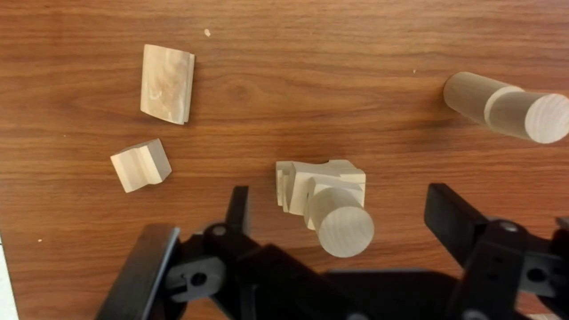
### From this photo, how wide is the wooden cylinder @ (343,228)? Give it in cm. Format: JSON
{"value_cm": 2.7}

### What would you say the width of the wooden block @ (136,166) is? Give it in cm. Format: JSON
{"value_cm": 3.8}

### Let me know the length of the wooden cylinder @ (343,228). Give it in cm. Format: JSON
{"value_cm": 3.9}

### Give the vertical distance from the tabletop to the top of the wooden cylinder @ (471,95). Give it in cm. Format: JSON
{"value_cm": 6.0}

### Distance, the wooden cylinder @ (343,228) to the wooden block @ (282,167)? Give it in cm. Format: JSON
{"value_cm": 10.2}

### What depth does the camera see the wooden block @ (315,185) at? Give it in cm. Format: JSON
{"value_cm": 19.3}

